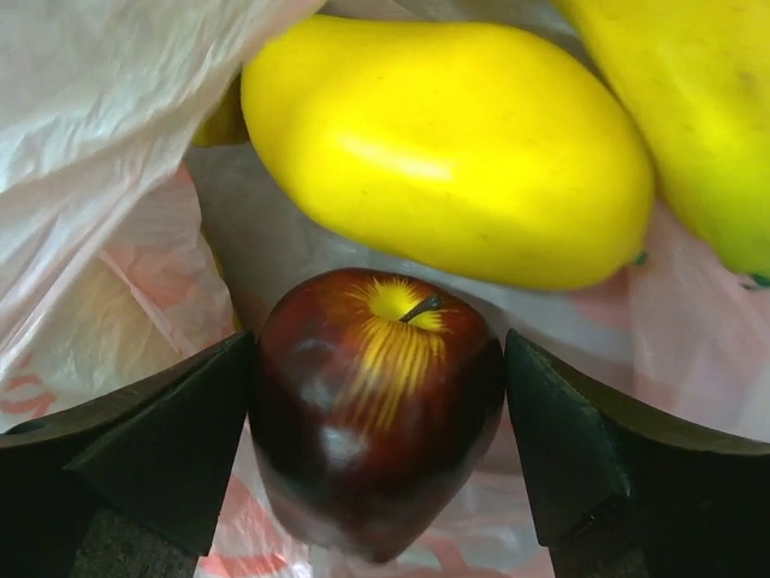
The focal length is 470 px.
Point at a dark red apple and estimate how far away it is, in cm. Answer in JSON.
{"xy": [374, 411], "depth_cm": 11.1}
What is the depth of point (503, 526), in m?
0.188
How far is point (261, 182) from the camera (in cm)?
17.9
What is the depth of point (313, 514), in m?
0.120
